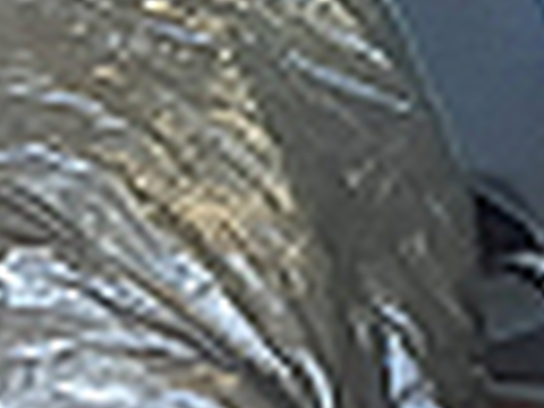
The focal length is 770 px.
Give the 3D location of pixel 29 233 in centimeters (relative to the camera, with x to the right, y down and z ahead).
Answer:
(-4.2, 0.5, 13.2)

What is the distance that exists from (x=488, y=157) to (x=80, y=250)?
0.444 m

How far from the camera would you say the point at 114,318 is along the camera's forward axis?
12.6cm

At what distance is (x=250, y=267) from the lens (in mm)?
137

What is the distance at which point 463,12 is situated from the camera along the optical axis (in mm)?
558

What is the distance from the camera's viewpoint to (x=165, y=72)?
0.160 metres

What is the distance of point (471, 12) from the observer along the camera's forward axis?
0.560 meters

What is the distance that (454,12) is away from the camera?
0.556m

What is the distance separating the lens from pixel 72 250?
0.131 m

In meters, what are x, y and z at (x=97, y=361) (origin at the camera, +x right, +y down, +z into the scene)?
(-0.028, 0.025, 0.122)

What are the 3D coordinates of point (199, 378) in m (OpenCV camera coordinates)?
(-0.012, 0.028, 0.123)

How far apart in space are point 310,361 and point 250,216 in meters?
0.029

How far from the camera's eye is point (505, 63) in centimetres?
56.0

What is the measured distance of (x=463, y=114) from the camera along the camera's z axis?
0.538 m
